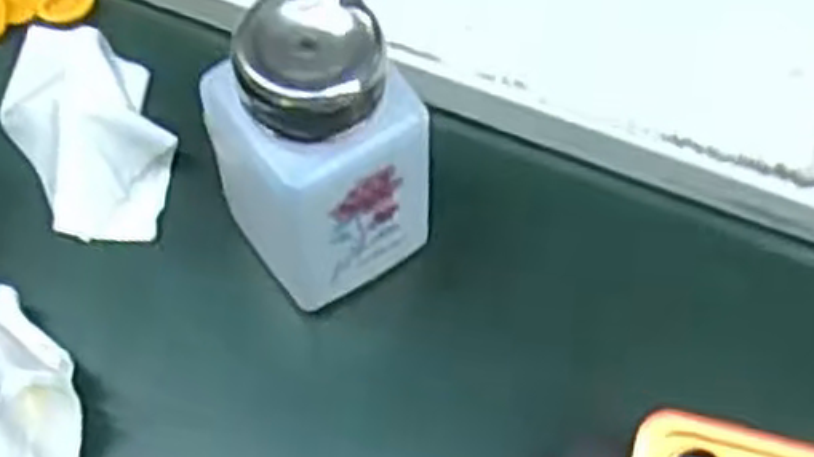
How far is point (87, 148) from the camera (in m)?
0.374
